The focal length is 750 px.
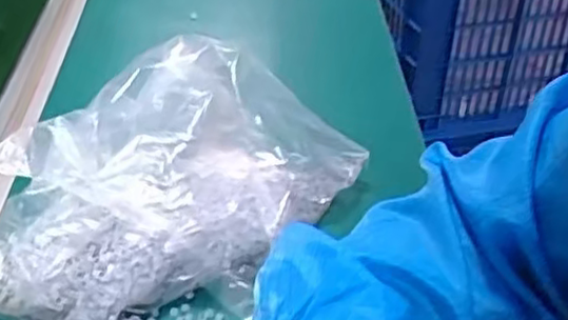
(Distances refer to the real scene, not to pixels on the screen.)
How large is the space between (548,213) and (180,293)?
0.703ft

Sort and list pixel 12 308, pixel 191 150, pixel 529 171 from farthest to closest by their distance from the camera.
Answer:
pixel 191 150
pixel 12 308
pixel 529 171

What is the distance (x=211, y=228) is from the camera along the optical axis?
17.76 inches

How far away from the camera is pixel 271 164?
0.49 metres

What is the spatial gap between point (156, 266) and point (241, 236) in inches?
2.16

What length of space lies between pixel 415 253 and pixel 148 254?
0.520 ft

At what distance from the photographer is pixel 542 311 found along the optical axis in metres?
0.38

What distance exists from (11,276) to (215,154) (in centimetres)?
14.3

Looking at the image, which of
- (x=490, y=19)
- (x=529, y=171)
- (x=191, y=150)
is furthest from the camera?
(x=490, y=19)

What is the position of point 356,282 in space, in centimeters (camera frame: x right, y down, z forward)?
(3.2, 5.5, 33.3)

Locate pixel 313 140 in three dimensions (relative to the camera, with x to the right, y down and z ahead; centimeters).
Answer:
(2.1, -1.4, 52.8)

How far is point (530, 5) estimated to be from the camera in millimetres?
1088

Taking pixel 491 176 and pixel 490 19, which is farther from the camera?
pixel 490 19

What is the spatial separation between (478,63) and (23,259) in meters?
0.84

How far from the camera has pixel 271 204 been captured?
47.9 cm

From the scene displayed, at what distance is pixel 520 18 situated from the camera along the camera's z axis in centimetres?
109.6

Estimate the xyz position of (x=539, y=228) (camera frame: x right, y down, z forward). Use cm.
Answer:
(12.4, 3.3, 35.9)

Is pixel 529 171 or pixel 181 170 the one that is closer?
pixel 529 171

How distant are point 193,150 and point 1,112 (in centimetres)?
26.6

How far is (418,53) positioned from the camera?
109.4 cm

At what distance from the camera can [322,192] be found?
0.52 m

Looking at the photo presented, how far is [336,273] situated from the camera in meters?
0.33

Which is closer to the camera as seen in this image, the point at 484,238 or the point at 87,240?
the point at 484,238
